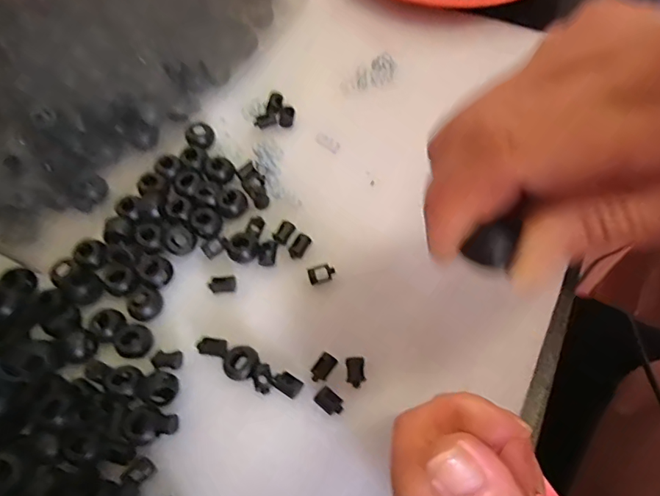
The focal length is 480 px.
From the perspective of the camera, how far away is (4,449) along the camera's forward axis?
0.220 meters

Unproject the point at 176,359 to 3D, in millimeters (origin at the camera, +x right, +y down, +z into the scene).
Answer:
(-76, 57, 247)

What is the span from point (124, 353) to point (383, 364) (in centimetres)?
13.0

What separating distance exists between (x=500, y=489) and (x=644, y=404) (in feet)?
0.938

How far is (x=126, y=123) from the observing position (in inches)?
12.16

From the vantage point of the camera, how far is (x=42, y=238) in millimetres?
292

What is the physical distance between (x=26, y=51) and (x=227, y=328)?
0.679ft

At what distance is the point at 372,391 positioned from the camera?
0.232 metres

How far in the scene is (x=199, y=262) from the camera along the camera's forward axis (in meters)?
0.275

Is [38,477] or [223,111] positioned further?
[223,111]

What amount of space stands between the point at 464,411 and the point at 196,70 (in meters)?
0.282

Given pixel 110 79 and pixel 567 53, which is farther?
pixel 110 79

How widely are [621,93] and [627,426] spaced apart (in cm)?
33.9

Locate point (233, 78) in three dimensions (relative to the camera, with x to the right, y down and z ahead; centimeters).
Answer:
(-6.4, -11.4, 33.8)

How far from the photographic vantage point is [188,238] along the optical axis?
28.0cm

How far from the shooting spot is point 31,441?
224 millimetres

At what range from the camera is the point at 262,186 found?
29.0cm

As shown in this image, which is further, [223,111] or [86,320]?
[223,111]

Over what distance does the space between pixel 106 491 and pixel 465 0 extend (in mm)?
366

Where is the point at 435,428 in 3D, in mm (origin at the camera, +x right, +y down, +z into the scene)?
(36, 62, 157)

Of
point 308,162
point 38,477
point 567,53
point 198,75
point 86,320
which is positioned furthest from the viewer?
point 198,75

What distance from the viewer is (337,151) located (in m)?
0.304

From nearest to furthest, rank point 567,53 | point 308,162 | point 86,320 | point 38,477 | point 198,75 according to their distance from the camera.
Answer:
point 567,53
point 38,477
point 86,320
point 308,162
point 198,75
